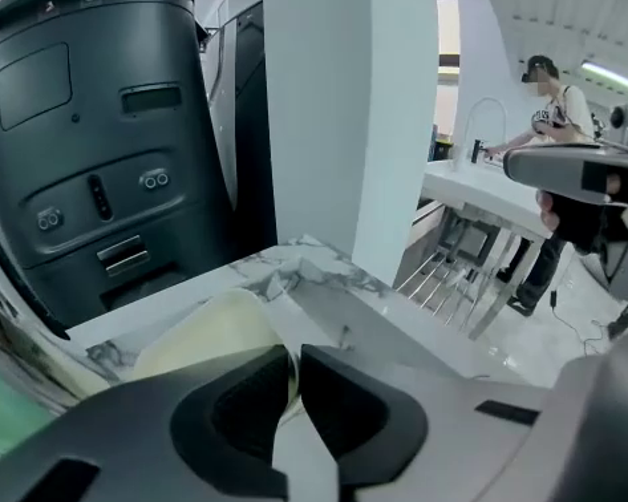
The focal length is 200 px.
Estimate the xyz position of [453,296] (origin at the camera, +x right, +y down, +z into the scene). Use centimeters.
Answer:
(68.9, 22.7, 89.2)

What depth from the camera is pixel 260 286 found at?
6.80 inches

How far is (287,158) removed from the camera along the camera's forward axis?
0.35m

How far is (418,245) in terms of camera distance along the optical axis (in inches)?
48.05

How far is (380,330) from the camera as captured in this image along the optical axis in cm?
14.5

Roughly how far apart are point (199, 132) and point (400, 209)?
17.84 inches

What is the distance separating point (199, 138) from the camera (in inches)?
14.50

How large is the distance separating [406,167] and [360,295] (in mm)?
262

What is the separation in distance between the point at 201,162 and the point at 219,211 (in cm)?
13.8

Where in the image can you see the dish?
(197, 332)

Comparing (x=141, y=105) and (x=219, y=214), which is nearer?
(x=141, y=105)

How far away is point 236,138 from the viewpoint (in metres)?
0.60

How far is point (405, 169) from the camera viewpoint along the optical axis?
12.15 inches

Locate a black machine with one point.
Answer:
[90,117]

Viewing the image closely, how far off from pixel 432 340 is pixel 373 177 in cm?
20.8

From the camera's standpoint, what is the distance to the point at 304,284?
0.628 feet

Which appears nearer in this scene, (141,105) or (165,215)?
(141,105)

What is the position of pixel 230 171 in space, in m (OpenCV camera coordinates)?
(-0.311, -0.300, 0.681)

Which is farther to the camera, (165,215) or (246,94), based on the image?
(246,94)
